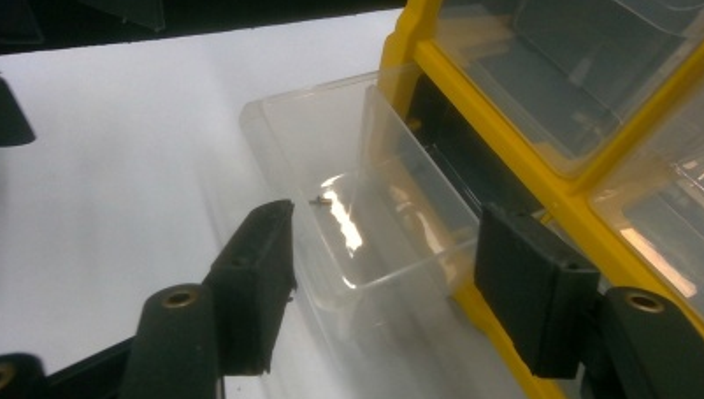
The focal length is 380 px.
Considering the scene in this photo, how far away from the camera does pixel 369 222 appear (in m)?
0.284

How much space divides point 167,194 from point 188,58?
6.59 inches

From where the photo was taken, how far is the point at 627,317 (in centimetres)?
6.2

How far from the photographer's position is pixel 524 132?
179 mm

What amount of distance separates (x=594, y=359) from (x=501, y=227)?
1.26 inches

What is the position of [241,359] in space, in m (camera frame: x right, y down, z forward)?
(-0.021, 0.031, 0.073)

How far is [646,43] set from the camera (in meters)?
0.127

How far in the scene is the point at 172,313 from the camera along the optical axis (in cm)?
6.2

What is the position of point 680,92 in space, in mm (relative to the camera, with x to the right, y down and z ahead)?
(103, -34, 120)

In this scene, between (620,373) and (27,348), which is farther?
(27,348)

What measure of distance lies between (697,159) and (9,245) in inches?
14.17

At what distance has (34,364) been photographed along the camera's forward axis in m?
0.057

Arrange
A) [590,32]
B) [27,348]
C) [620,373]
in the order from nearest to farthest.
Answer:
[620,373] < [590,32] < [27,348]

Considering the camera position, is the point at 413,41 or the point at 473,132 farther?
the point at 473,132

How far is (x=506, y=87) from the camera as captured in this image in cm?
18.4

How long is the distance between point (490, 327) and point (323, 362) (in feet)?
0.330

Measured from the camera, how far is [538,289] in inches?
2.93

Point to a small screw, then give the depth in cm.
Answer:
(320,201), 29.0 cm
